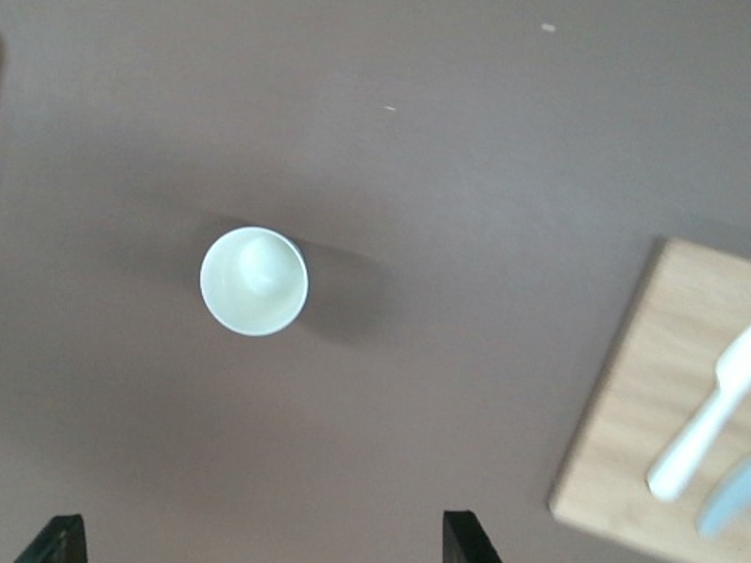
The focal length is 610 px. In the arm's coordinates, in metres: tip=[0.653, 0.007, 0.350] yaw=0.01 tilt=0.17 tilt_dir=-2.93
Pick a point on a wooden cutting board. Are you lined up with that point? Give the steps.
Wooden cutting board: pixel (645, 396)
Where the gripper would land: (355, 313)
Gap right in the image: about 0.223 m
Gap up in the image: about -0.060 m
Image right, in the arm's axes = (cos(yaw), sin(yaw)) = (cos(0.01), sin(0.01)) = (1.000, 0.010)
Image up, in the arm's axes = (-sin(yaw), cos(yaw)) = (-0.010, 1.000)
Move = gap right * image right + gap up * image up = 0.223 * (1.000, 0.010) + (-0.060) * (-0.010, 1.000) = (0.224, -0.058) m
Target = tip + move = (0.653, 0.007) + (0.224, -0.058) = (0.877, -0.051) m
Length of the move = sqrt(0.224^2 + (-0.058)^2) = 0.231 m
Lined up (within 0.02 m)? 0.231 >= 0.02, so no
